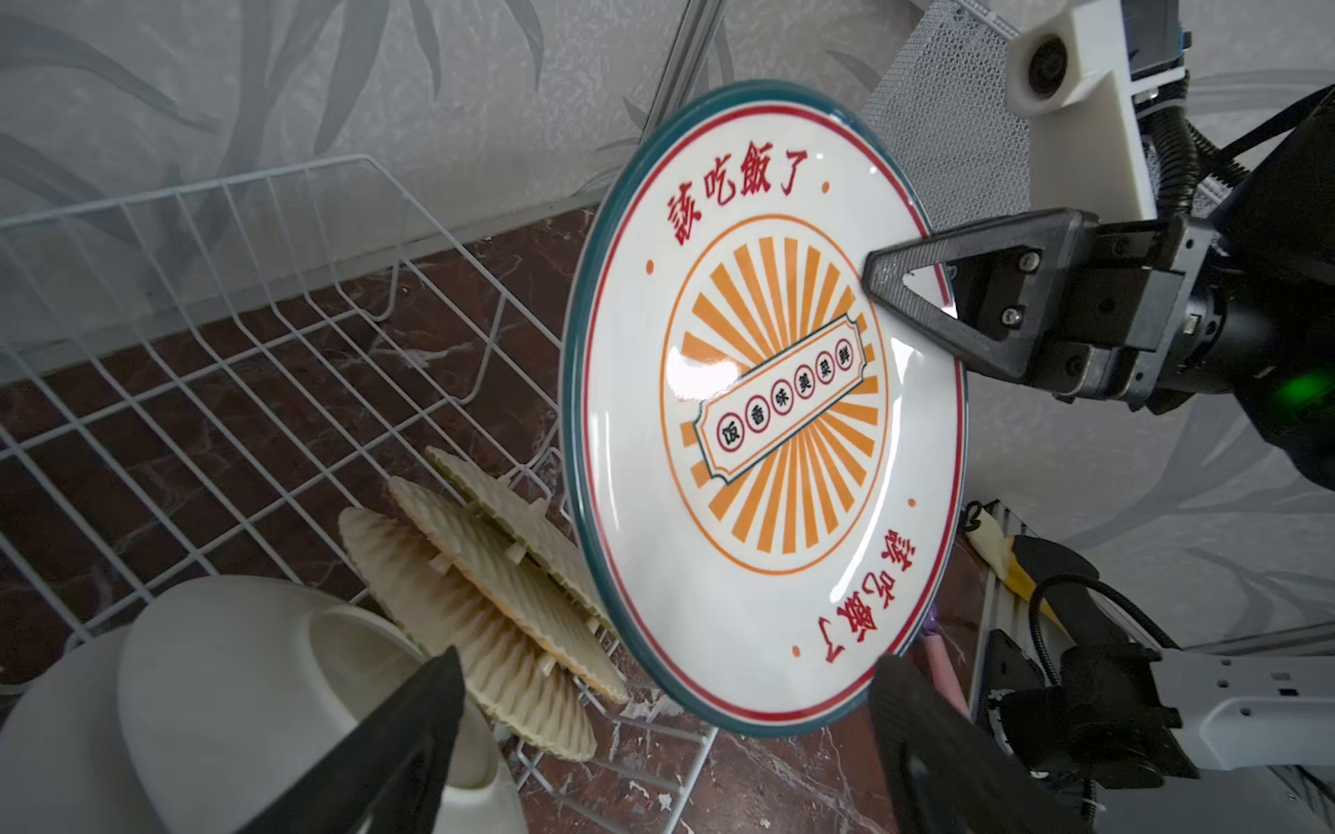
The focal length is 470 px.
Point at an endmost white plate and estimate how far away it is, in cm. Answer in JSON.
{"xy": [762, 409], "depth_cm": 16.7}
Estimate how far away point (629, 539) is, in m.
0.120
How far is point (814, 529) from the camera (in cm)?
18.2
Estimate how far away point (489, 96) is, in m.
0.488
